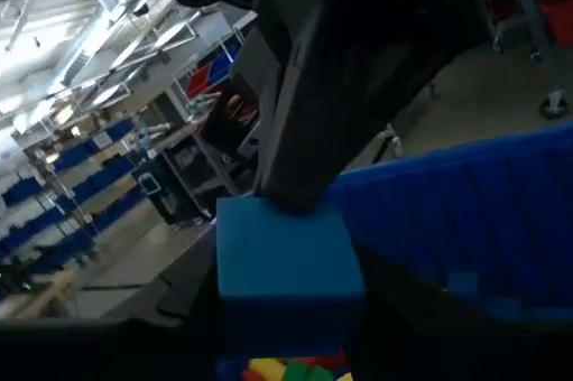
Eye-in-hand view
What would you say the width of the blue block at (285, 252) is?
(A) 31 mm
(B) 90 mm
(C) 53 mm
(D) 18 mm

A

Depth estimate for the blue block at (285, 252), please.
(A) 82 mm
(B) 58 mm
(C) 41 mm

A

